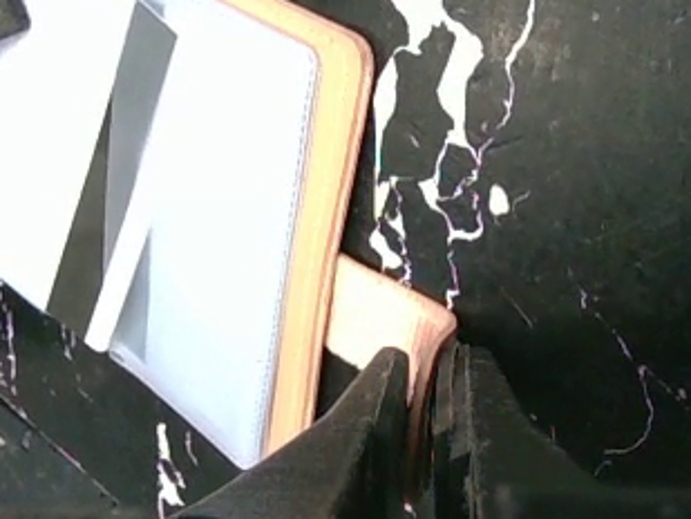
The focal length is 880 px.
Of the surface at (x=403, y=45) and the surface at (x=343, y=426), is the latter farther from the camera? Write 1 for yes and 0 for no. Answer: 0
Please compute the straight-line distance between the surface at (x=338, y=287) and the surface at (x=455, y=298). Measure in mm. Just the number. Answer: 25
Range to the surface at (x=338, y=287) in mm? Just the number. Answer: 166
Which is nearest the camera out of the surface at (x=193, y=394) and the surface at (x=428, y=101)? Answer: surface at (x=428, y=101)
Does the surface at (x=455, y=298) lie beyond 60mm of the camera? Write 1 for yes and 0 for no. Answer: 1
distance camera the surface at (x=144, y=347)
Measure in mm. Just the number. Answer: 215
